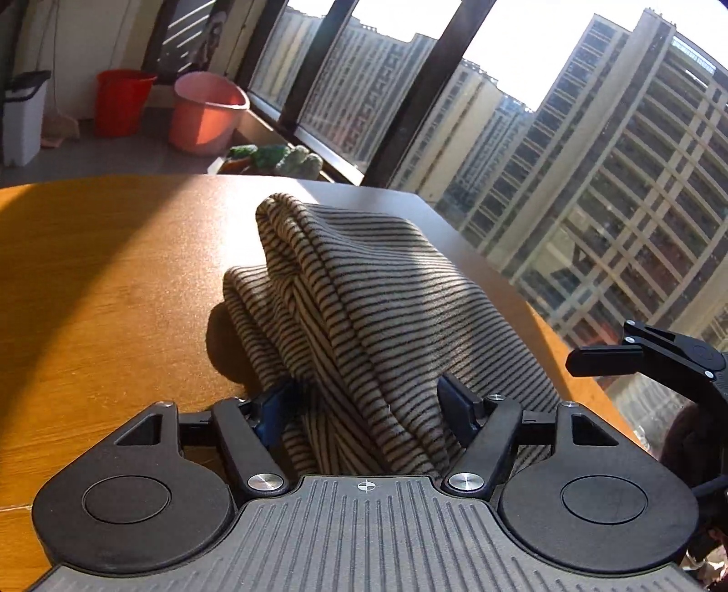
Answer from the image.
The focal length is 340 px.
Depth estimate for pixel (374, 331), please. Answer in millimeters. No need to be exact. 120
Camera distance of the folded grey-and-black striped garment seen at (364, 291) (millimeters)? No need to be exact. 125
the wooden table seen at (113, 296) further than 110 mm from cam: Yes.
